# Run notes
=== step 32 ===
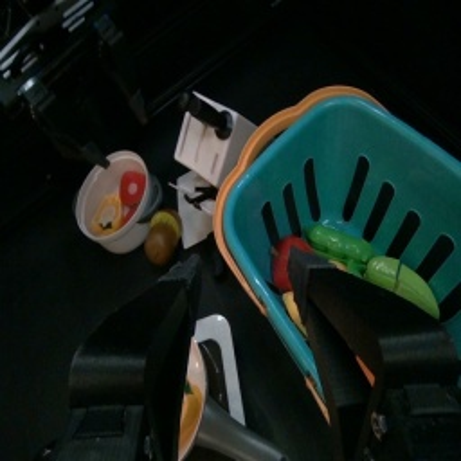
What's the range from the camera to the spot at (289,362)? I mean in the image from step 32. 33.0 centimeters
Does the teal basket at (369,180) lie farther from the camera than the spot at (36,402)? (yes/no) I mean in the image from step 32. no
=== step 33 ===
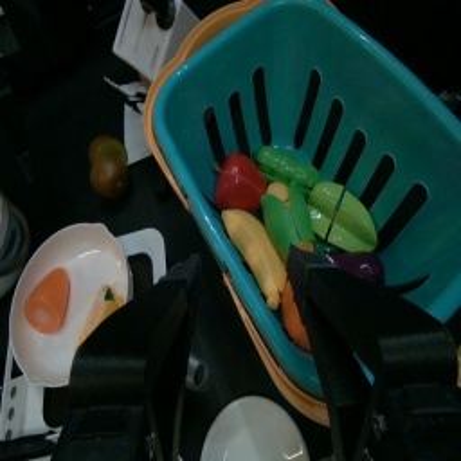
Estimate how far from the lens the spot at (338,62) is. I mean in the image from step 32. 49.9 centimeters
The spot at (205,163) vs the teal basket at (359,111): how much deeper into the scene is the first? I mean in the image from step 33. 6.0 centimeters
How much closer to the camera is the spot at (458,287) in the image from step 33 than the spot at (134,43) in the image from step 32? 34.9 centimeters
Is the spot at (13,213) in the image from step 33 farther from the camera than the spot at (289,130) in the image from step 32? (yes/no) yes
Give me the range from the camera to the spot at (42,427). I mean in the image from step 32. 38.2 centimeters
